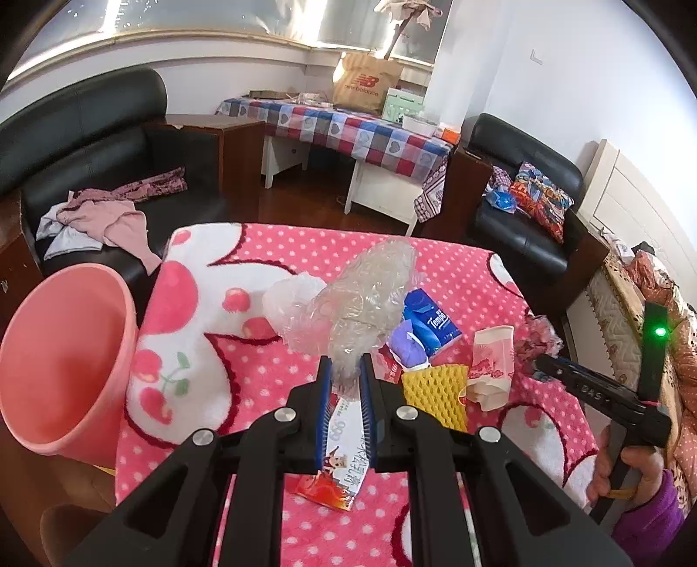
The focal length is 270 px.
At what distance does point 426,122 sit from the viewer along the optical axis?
1.125m

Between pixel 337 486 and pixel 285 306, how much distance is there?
146mm

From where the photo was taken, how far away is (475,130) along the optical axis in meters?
1.223

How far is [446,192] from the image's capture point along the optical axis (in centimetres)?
103.0

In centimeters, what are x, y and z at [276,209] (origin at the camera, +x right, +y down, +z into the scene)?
(-36.8, -46.0, 133.5)

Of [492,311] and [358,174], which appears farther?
[358,174]

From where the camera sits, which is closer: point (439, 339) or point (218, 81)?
point (439, 339)

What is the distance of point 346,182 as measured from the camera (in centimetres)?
173.8

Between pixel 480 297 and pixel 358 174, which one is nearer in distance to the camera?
pixel 480 297

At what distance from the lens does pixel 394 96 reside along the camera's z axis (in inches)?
45.41

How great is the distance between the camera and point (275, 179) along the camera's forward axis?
1.582 metres

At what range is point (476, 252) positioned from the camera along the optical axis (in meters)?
0.417

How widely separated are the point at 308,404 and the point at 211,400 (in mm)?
148

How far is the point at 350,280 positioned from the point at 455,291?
257mm

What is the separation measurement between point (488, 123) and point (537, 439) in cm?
166.4

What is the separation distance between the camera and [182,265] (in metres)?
0.264

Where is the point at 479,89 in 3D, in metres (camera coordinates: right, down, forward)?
(0.812, -1.266, 1.130)

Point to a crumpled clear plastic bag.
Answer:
(370, 297)
